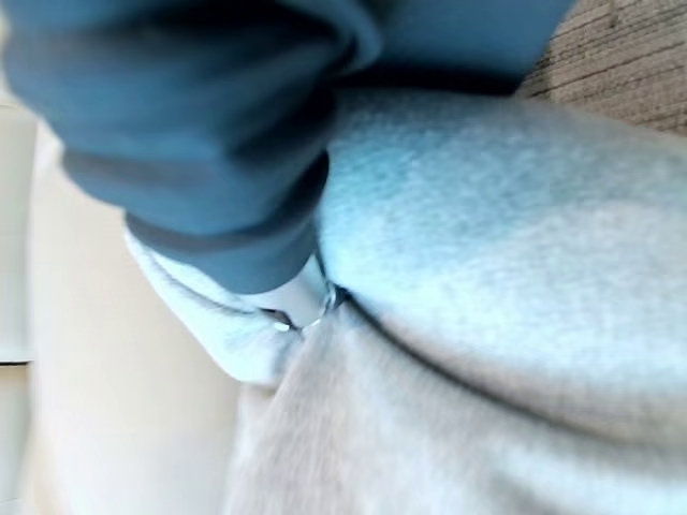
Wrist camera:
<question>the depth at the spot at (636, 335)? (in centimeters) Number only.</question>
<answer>6.5</answer>
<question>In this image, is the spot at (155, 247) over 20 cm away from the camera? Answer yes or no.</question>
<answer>no</answer>
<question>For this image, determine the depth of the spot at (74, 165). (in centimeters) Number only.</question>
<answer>6.2</answer>
